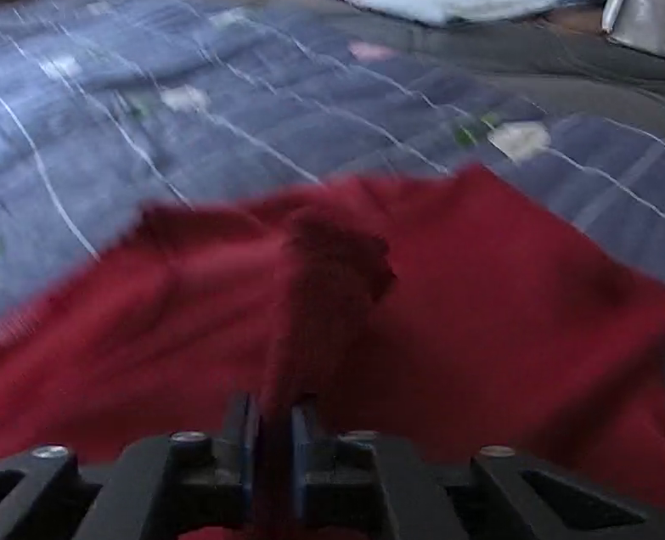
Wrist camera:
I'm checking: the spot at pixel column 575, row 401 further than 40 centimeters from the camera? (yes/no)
No.
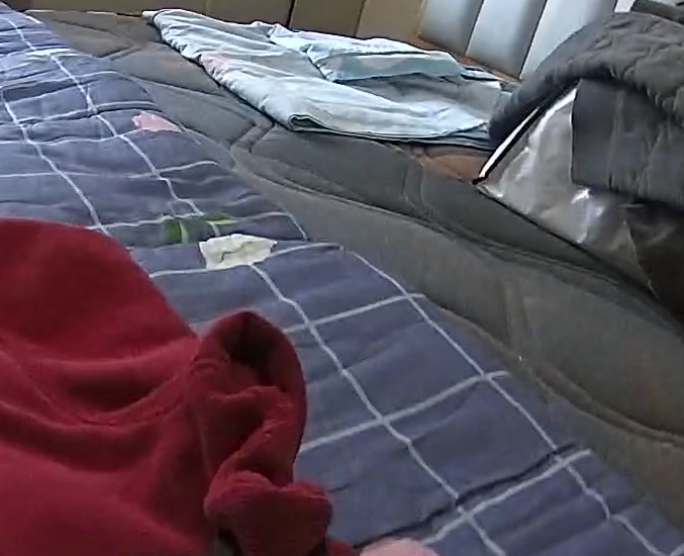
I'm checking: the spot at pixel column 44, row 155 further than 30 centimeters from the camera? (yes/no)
Yes.
